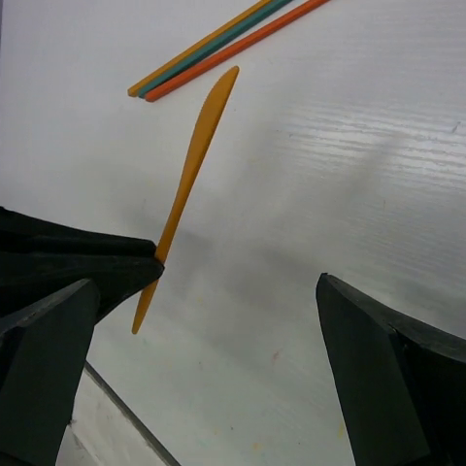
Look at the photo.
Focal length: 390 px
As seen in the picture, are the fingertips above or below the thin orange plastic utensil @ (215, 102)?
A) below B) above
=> A) below
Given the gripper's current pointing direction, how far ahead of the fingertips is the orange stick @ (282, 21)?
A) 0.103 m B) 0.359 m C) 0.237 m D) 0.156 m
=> D) 0.156 m
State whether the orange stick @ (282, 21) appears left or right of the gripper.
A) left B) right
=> B) right
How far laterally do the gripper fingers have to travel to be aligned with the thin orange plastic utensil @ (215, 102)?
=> 0.003 m right
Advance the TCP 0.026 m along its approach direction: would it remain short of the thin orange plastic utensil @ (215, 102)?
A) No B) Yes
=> B) Yes
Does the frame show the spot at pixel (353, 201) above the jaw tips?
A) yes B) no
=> A) yes
